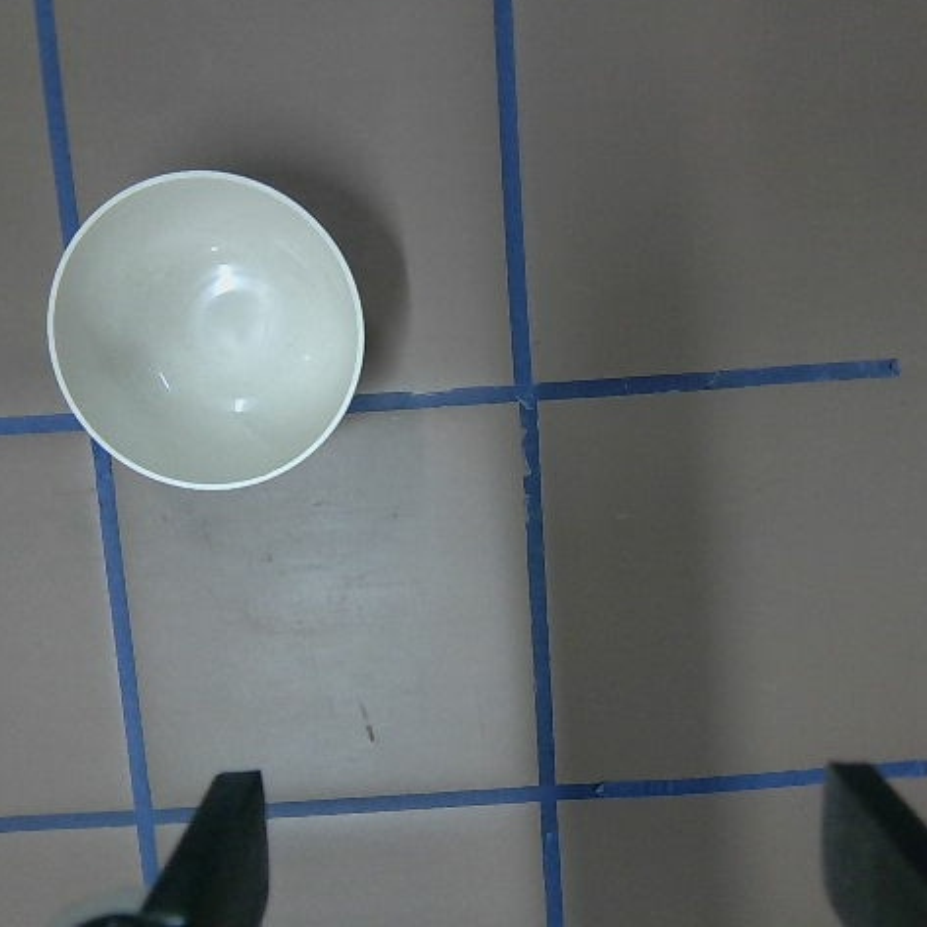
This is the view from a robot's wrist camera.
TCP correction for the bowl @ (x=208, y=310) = left by 16 cm, up by 10 cm
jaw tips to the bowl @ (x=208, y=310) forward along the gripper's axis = 35 cm
